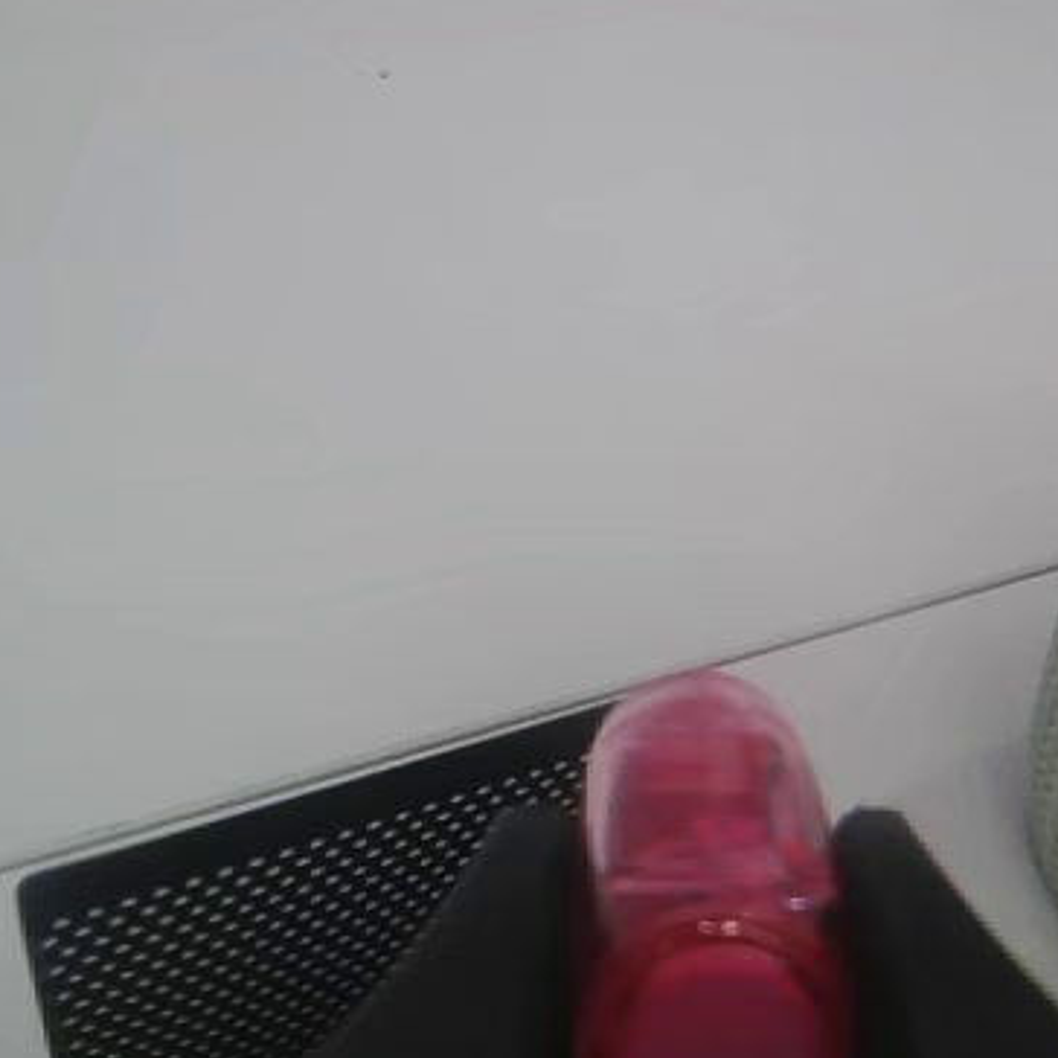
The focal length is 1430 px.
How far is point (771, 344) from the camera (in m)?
0.41
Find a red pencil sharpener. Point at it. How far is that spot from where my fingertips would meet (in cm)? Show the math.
Where the fingertips would meet: at (705, 915), depth ≈ 12.0 cm
Red pencil sharpener: at (716, 995), depth ≈ 9.3 cm
Ahead = object depth − fingertip depth = 9.3 − 12.0 = -2.7 cm
Right of the fingertips ≈ 0.0 cm
Down from the fingertips ≈ -0.2 cm
Straight-line distance = √(ahead² + right² + down²) = √((-2.7)² + 0.0² + (-0.2)²) = 2.7 cm
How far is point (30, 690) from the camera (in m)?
0.28
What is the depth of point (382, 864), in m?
0.16
